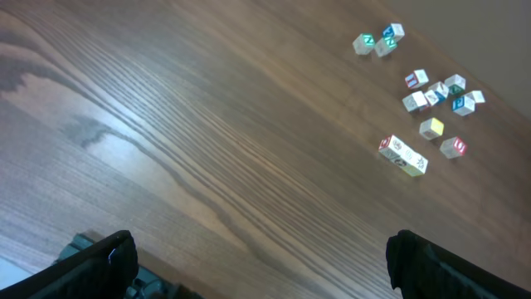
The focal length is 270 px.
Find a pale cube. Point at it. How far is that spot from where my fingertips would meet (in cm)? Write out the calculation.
Where the fingertips would meet: pixel (262, 245), depth: about 9.5 cm
Pale cube: pixel (432, 127), depth: about 54.0 cm
Forward = object depth - fingertip depth = 54.0 - 9.5 = 44.5 cm
Right of the fingertips: about 33.9 cm
Down from the fingertips: about -7.9 cm
Total distance = sqrt(forward^2 + right^2 + down^2) = sqrt(44.5^2 + 33.9^2 + (-7.9)^2) = 56.5 cm
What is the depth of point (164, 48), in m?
0.437
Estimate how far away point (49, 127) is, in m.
0.354
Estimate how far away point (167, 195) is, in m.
0.375
